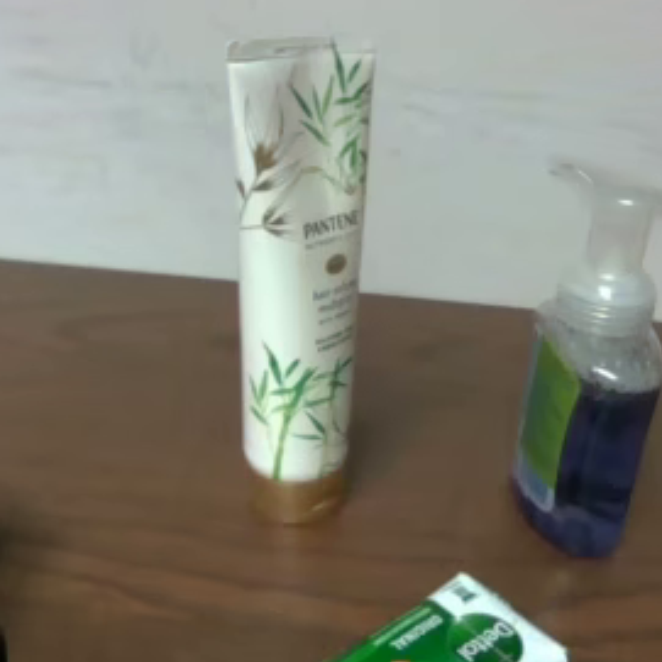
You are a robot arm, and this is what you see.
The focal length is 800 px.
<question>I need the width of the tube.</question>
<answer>49 millimeters</answer>
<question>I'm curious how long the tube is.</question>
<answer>208 millimeters</answer>
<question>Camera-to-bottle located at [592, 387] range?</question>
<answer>330 millimeters</answer>
